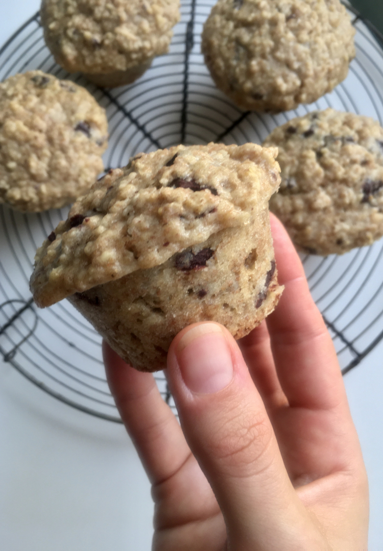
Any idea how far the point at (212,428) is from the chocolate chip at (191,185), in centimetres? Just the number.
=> 6.1
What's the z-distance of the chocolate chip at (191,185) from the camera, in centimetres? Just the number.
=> 14.4
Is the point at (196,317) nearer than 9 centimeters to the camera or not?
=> no
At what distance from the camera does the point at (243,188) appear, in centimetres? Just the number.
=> 14.5
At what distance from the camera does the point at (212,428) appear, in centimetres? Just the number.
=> 14.6
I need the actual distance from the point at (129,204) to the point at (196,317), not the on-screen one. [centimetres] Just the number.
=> 3.5
